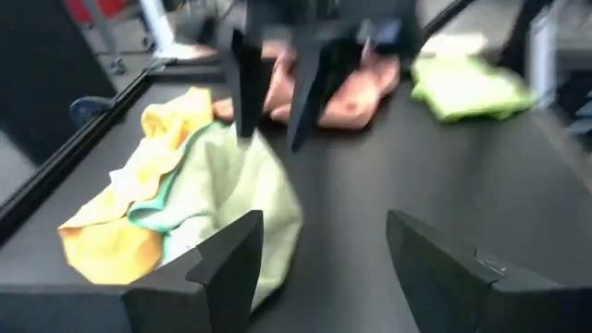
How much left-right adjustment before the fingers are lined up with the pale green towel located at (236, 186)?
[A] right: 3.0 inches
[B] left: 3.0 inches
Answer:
[B] left: 3.0 inches
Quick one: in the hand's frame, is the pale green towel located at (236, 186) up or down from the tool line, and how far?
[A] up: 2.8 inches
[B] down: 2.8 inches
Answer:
[B] down: 2.8 inches
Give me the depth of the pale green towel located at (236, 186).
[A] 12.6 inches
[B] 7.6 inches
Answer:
[A] 12.6 inches
